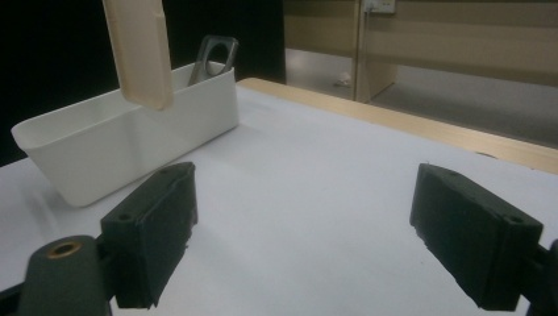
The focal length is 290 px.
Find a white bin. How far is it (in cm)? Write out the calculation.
Location: (98, 142)
Edge pixels: (40, 167), (236, 101)
Size in pixels = √((236 - 40)² + (167 - 101)²) = 207 px
True size ≈ 25.4 cm
Depth = focal length × true size / size in pixels = 290 × 25.4 / 207 = 35.6 cm
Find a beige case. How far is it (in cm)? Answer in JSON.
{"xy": [134, 16], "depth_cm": 28.1}
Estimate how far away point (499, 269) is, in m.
0.07
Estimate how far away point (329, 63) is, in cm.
278.8
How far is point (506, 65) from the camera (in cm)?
131.9
